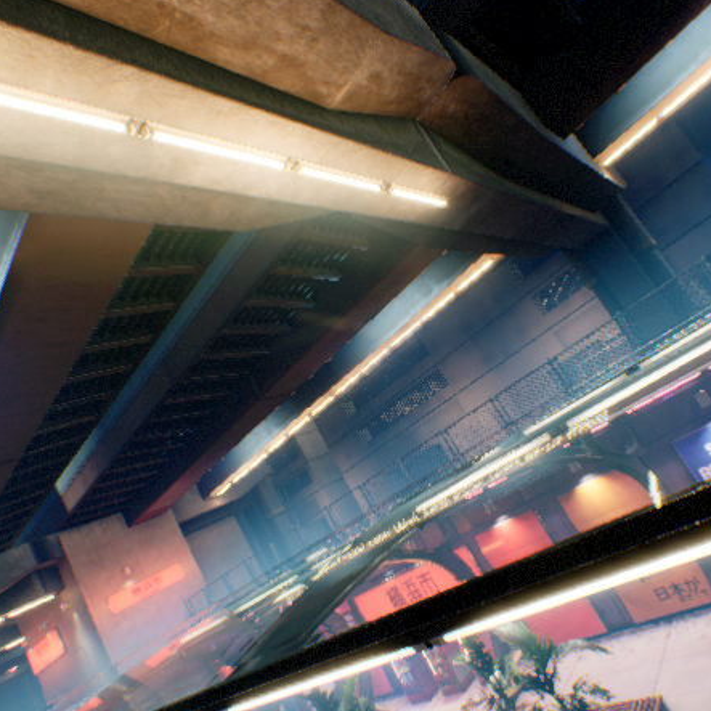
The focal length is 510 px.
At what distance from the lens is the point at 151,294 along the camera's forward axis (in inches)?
610

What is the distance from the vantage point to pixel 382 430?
48.0 meters

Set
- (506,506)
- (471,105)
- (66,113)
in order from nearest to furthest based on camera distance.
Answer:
(66,113) → (471,105) → (506,506)

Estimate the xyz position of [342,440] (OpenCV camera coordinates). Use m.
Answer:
(-0.99, 8.35, 50.02)

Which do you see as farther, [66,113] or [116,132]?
[116,132]

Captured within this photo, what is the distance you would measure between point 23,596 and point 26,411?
70.1 ft

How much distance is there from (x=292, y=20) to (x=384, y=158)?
2.90 metres

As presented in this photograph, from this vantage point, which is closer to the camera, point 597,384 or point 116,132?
point 116,132

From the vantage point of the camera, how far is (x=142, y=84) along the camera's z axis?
6074mm

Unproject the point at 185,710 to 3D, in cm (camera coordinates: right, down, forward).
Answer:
(-139, 296, 431)

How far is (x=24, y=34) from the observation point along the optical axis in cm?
514

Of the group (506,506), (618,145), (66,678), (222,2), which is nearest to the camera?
(222,2)

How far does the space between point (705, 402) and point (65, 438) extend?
21933mm

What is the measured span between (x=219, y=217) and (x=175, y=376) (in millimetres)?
12687

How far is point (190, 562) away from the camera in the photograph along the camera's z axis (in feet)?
111

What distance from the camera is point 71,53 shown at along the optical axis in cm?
546

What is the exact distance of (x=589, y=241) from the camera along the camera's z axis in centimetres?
2229

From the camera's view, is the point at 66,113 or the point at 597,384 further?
the point at 597,384

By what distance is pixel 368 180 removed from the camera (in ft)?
31.9

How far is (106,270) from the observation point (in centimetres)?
1087

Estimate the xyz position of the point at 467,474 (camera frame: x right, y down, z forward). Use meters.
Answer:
(1.34, 1.40, 5.87)

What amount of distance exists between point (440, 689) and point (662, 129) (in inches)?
1282

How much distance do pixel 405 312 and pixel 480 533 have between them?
10930 millimetres
